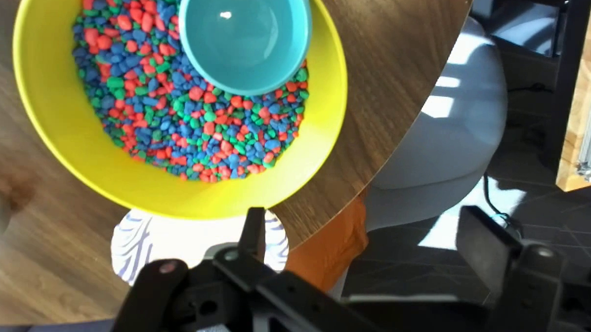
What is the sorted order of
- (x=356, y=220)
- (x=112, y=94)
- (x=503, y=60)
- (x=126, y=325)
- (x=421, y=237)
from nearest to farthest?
1. (x=126, y=325)
2. (x=112, y=94)
3. (x=356, y=220)
4. (x=503, y=60)
5. (x=421, y=237)

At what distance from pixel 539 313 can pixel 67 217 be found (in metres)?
0.351

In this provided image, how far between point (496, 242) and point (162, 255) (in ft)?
0.977

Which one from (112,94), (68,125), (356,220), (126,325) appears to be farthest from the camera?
(356,220)

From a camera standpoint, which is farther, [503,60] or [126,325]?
[503,60]

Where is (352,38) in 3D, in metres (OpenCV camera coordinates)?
(0.042, -0.093, 0.263)

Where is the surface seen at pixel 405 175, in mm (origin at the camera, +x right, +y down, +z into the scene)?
(370, 31, 1204)

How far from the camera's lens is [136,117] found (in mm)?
273

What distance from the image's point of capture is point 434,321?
86 millimetres

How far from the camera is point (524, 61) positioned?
128.7cm

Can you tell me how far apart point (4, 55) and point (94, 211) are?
0.455ft

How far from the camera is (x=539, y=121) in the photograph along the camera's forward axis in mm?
1472

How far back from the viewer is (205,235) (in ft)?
1.113

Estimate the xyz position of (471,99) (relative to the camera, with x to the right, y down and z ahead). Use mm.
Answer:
(533, -200, 1089)

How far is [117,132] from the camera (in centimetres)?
27.7

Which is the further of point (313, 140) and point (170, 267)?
point (313, 140)

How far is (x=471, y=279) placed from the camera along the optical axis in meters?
2.069

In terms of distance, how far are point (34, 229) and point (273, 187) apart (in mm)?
223

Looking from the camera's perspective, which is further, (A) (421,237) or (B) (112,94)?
(A) (421,237)

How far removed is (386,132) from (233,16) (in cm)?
15.5

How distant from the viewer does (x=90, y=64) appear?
24.9 cm

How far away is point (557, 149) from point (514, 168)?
828 mm

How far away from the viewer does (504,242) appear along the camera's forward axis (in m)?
0.127
